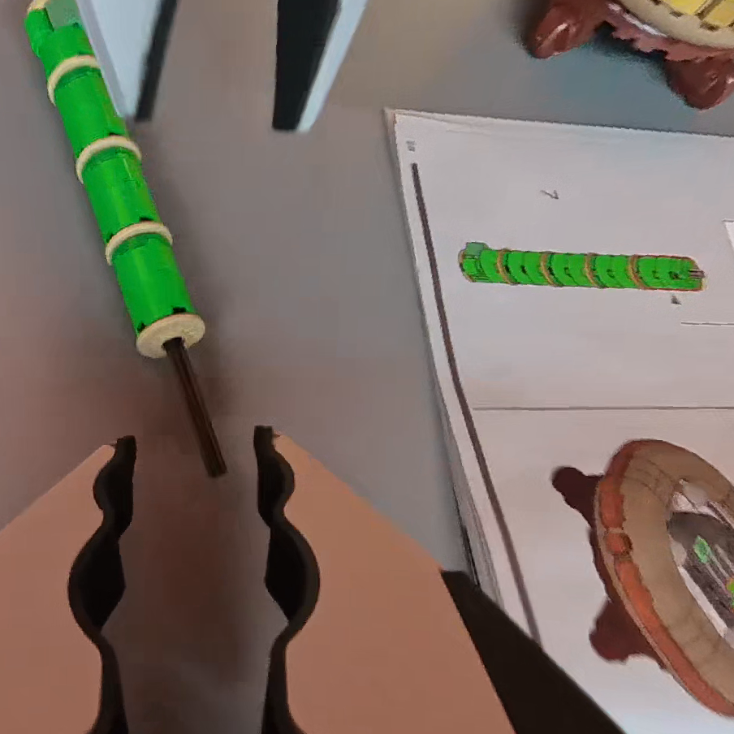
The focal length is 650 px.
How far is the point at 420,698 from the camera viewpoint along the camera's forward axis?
73 mm

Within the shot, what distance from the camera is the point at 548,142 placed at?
254 mm

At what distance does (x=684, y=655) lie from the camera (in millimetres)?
170

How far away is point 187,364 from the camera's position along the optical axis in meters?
0.160

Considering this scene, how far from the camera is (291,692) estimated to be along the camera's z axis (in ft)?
0.230

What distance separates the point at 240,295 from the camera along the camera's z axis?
0.602 ft

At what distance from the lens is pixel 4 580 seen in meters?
0.079

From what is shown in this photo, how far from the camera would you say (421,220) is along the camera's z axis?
21.9cm

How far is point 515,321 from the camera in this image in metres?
0.214
